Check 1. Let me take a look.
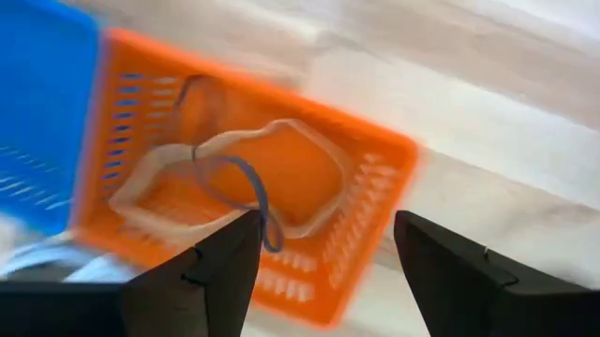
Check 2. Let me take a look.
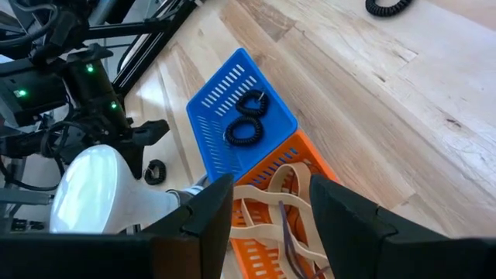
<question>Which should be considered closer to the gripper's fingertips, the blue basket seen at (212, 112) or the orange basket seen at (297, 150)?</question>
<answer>the orange basket</answer>
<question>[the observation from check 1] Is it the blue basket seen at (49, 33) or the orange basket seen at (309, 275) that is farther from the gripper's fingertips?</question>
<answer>the blue basket</answer>
